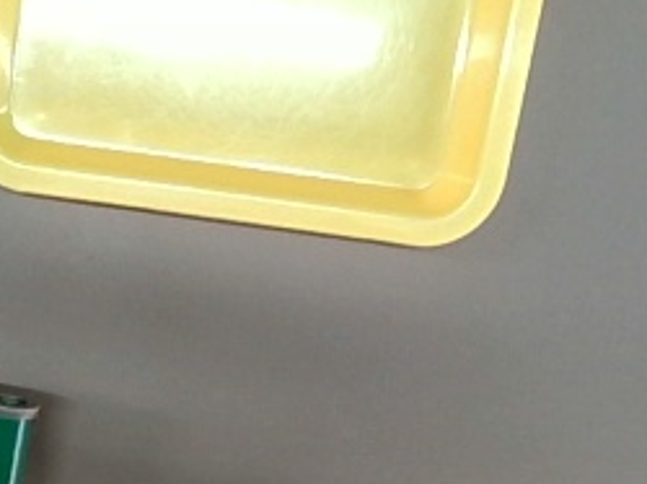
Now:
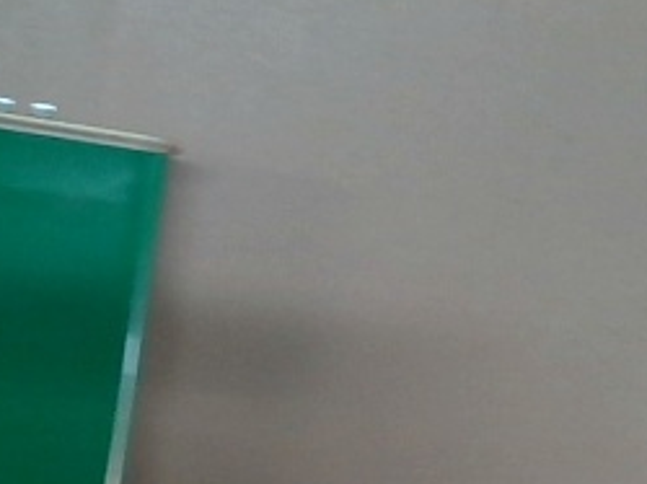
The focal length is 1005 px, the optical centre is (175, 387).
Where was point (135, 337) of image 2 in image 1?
out of view
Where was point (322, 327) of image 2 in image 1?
out of view
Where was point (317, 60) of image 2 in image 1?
[157, 330]
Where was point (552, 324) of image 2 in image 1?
out of view
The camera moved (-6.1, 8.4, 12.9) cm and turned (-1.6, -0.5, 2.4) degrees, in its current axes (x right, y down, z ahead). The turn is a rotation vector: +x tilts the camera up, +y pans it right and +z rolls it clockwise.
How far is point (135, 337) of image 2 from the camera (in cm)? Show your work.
Same point in image 1: out of view, so can't triangulate
Estimated depth: about 35.2 cm
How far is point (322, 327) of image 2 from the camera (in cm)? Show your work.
Same point in image 1: out of view, so can't triangulate
Estimated depth: about 41.9 cm
